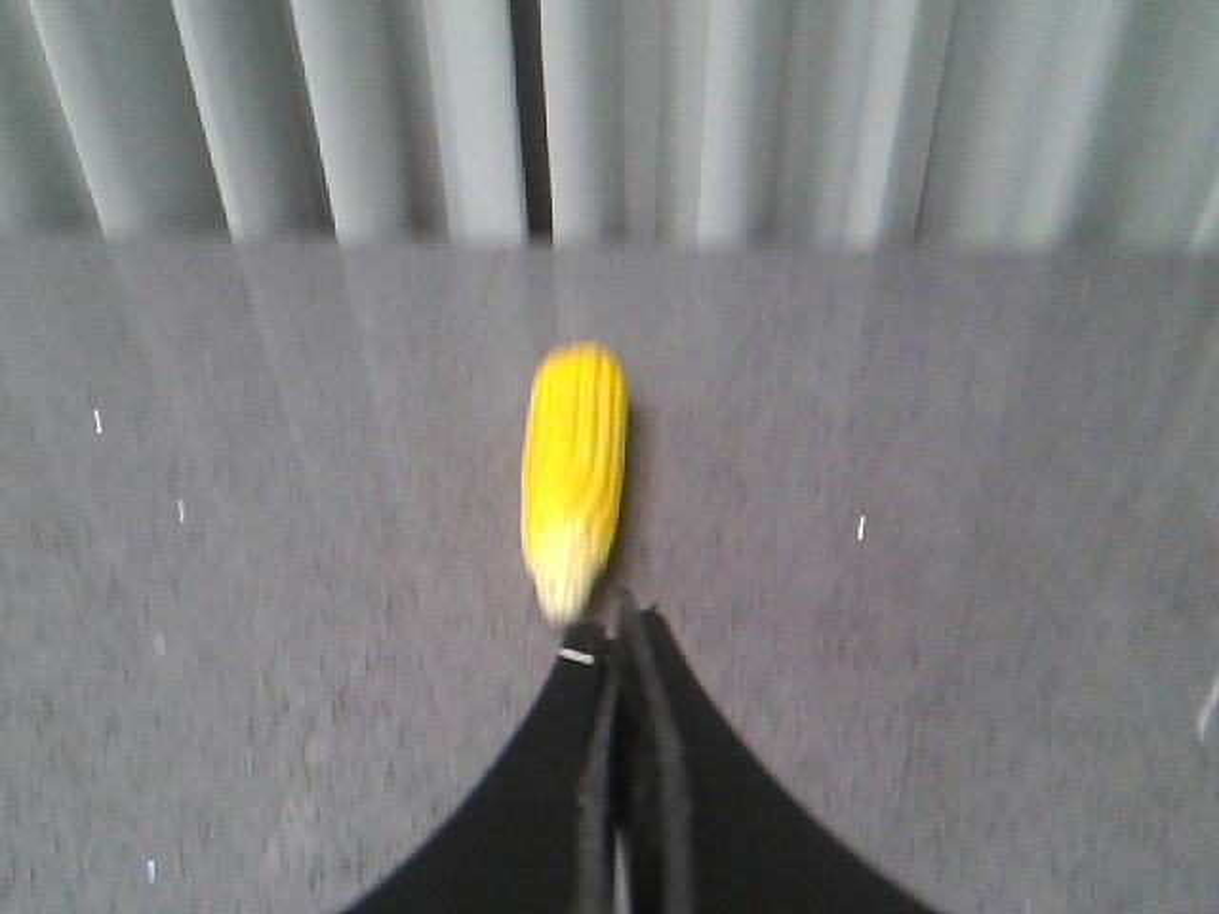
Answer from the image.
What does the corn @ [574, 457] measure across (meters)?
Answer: My estimate is 0.046 meters.
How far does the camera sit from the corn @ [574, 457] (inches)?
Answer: 17.1 inches, roughly.
